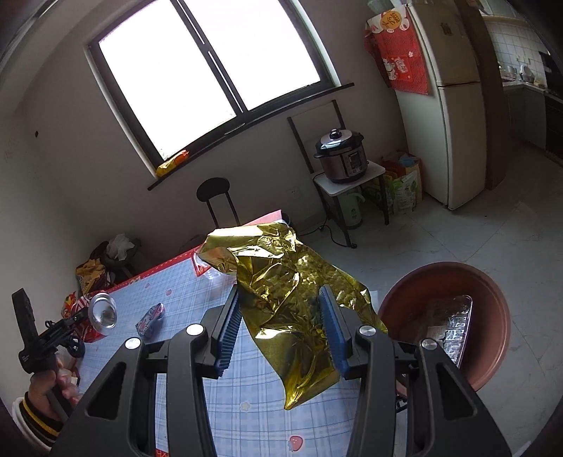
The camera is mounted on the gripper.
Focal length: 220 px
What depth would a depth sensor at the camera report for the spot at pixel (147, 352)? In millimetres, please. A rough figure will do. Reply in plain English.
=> The spot at pixel (147, 352) is at a depth of 65 mm.
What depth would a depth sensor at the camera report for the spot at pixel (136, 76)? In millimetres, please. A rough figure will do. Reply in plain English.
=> The spot at pixel (136, 76) is at a depth of 948 mm.
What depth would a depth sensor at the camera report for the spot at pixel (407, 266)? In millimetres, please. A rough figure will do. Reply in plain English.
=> The spot at pixel (407, 266) is at a depth of 1092 mm.
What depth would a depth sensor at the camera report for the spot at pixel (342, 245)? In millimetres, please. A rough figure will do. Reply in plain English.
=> The spot at pixel (342, 245) is at a depth of 1452 mm.
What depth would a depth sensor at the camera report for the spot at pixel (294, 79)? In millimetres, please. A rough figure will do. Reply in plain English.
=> The spot at pixel (294, 79) is at a depth of 1270 mm.
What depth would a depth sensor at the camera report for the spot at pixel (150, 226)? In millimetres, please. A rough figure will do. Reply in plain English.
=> The spot at pixel (150, 226) is at a depth of 1445 mm.
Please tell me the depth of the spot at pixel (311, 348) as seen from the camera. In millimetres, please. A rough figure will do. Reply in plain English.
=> In this image, the depth of the spot at pixel (311, 348) is roughly 109 mm.
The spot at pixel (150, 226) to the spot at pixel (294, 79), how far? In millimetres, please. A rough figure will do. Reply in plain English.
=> The spot at pixel (150, 226) and the spot at pixel (294, 79) sit about 1535 mm from each other.
